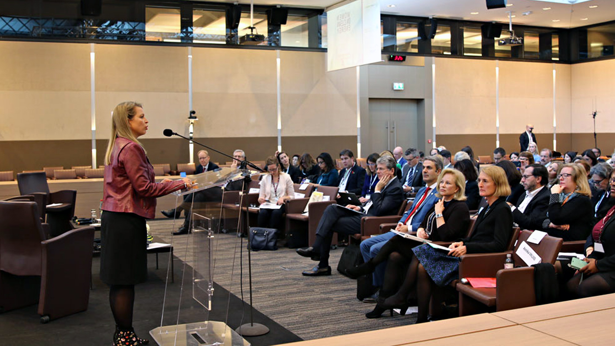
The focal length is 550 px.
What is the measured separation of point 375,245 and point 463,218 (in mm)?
759

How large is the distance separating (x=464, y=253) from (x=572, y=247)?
89 centimetres

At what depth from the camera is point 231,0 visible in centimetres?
1410

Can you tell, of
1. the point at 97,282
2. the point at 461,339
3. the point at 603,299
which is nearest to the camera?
the point at 461,339

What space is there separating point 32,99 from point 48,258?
32.2ft

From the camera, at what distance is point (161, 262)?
669cm

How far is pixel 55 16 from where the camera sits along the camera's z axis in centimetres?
1293

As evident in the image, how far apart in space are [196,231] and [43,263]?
4.95 ft

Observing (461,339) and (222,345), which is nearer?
(461,339)

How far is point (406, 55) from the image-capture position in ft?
51.6

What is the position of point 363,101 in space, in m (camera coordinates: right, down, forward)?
(1.54, -1.97, 15.31)

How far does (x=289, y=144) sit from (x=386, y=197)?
9.10 meters

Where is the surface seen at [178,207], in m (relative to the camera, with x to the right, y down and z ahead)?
(-0.99, 0.26, 4.25)

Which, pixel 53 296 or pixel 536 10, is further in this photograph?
pixel 536 10

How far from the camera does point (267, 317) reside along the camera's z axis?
448cm

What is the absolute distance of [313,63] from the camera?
49.3 ft

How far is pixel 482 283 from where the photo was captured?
377 cm

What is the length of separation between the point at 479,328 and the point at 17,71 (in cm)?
1319

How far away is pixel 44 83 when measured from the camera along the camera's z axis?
12758 millimetres

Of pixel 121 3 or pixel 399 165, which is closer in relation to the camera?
pixel 399 165

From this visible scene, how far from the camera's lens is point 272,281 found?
18.9 ft

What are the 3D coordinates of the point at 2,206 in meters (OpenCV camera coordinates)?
(-2.38, 0.26, 4.31)

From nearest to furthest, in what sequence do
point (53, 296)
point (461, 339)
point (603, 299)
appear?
point (461, 339)
point (603, 299)
point (53, 296)
